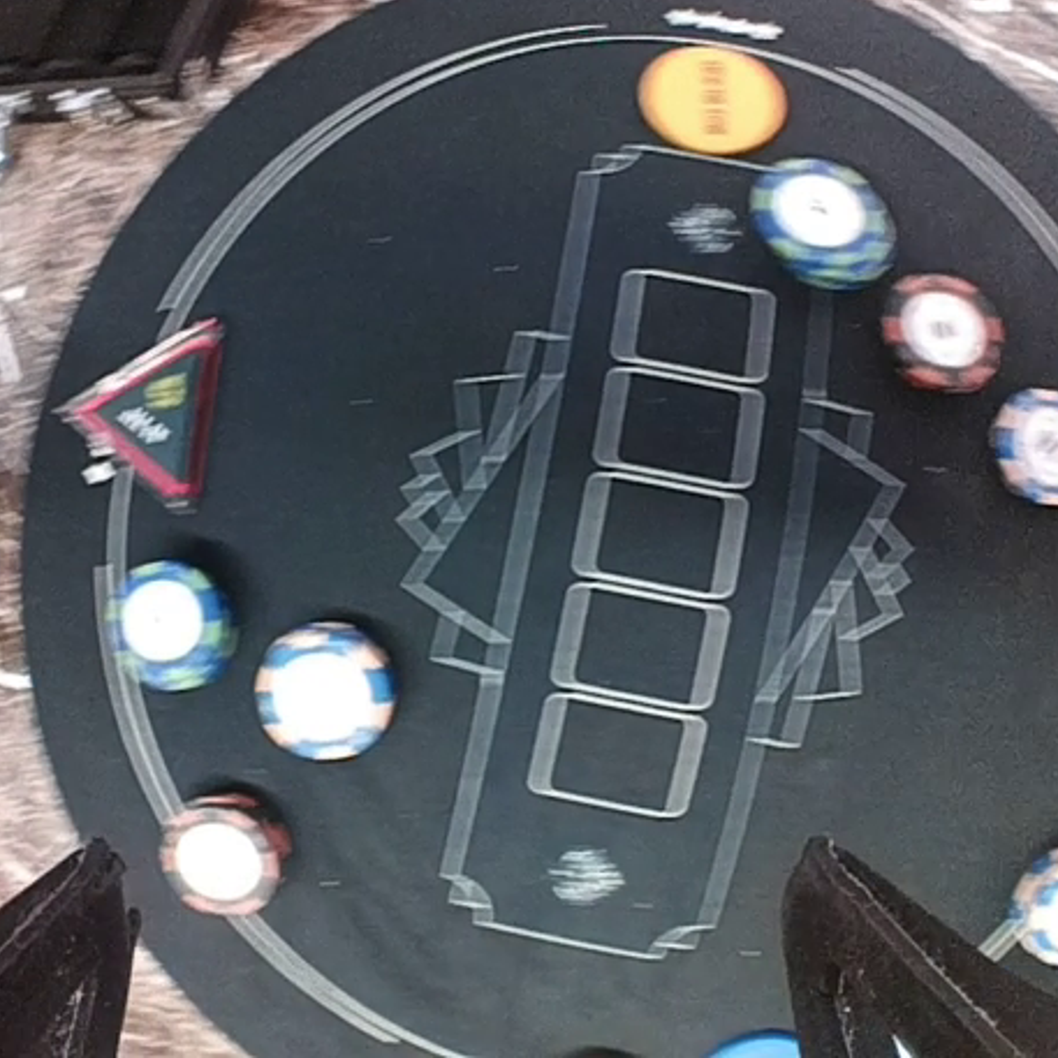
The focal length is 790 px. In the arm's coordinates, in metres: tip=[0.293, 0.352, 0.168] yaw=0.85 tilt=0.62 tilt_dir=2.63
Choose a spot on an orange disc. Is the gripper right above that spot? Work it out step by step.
Orange disc: pixel (716, 103)
Spot straight below the gripper: (533, 741)
Offset right in the picture: about 0.075 m
Offset up in the picture: about 0.220 m
Picture right, in the arm's axes = (cos(yaw), sin(yaw)) = (cos(0.85), sin(0.85)) = (0.660, 0.751)
Picture up, in the arm's axes = (-sin(yaw), cos(yaw)) = (-0.751, 0.660)
Move = offset right * picture right + offset up * picture up = 0.075 * (0.660, 0.751) + 0.220 * (-0.751, 0.660) = (-0.116, 0.202) m
Goal = tip + move = (0.293, 0.352) + (-0.116, 0.202) = (0.177, 0.554) m
Length of the move = sqrt((-0.116)^2 + 0.202^2) = 0.233 m
Lined up (within 0.02 m)? 0.233 >= 0.02, so no
